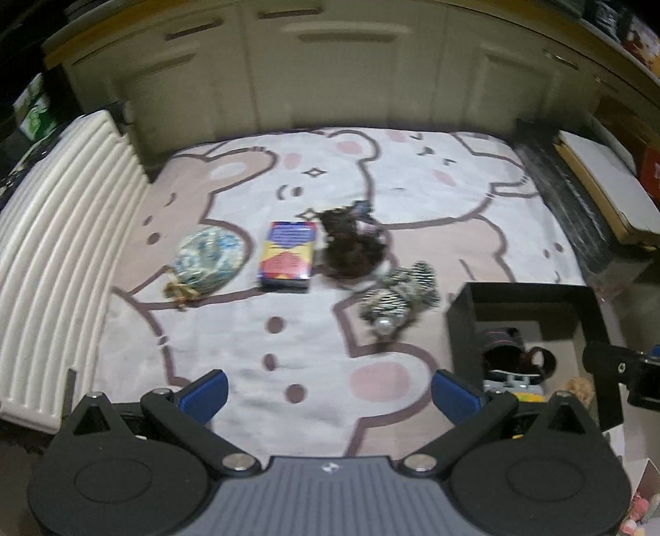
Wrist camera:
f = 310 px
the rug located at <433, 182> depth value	44.1 cm.
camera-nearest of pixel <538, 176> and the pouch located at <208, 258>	The pouch located at <208, 258>.
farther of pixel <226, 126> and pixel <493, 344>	Pixel <226, 126>.
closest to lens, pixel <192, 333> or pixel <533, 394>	Pixel <533, 394>.
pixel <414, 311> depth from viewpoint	33.5 cm.
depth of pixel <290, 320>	33.2 cm.
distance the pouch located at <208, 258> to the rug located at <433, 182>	35.0 cm.
